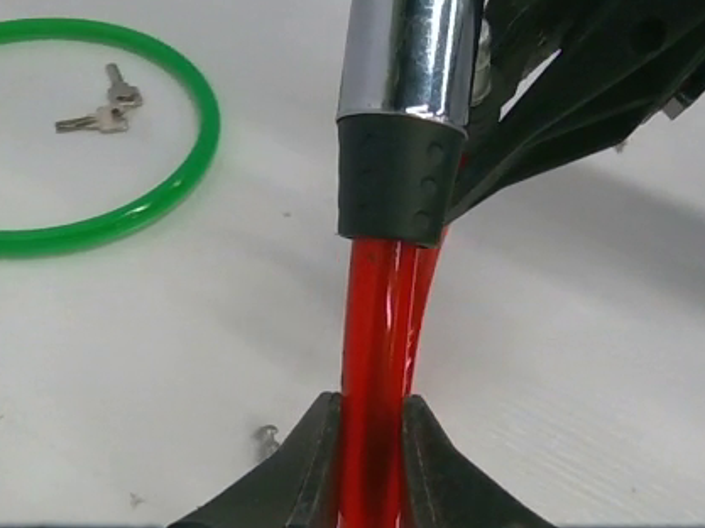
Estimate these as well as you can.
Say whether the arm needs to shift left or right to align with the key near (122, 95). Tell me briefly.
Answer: Left for the key near (122, 95).
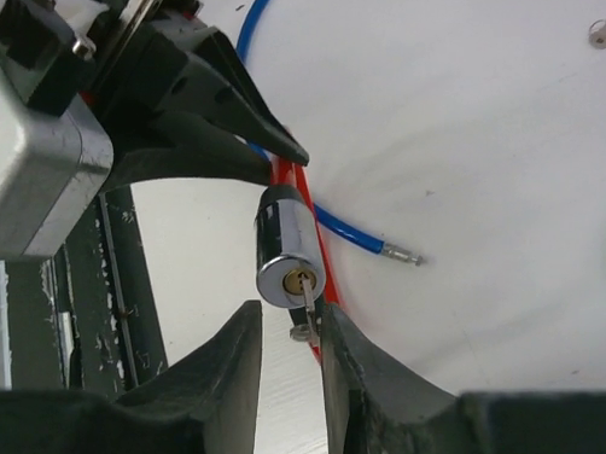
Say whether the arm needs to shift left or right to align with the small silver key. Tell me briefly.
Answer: Right for the small silver key.
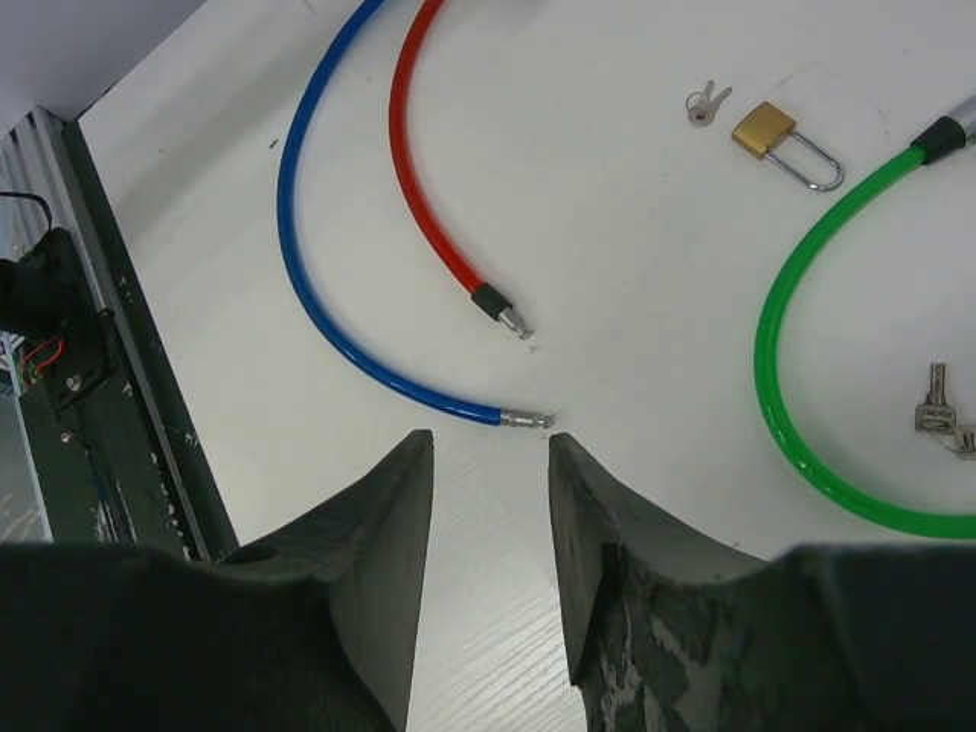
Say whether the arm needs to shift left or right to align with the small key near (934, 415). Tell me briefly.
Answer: Right for the small key near (934, 415).
